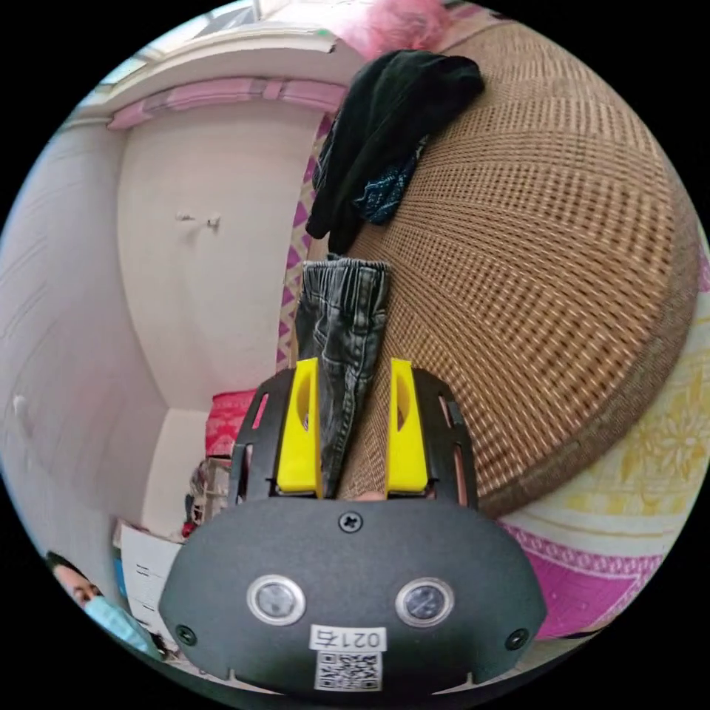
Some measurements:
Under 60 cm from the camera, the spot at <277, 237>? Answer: no
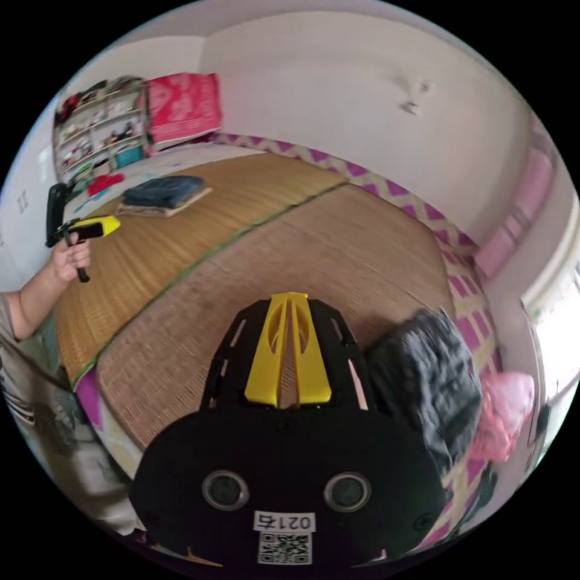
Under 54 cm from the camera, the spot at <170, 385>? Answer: yes
